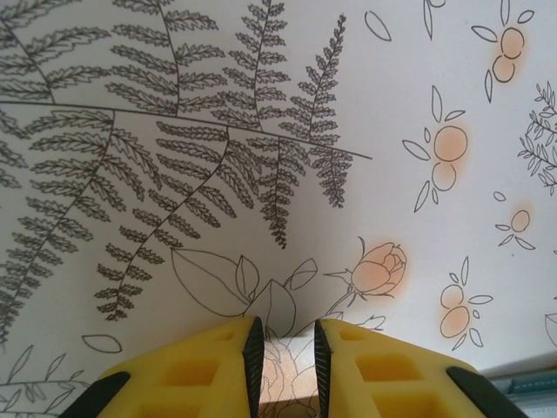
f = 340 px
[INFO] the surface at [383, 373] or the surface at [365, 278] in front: the surface at [383, 373]
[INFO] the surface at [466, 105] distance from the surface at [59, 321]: 4.9 in
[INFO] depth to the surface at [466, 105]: 4.1 in
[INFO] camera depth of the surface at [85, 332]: 3.2 in
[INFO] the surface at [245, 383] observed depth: 3.2 in
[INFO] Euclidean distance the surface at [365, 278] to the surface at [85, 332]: 3.0 in
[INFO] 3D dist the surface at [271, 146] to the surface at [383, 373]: 2.3 in
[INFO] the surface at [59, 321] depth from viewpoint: 3.1 in
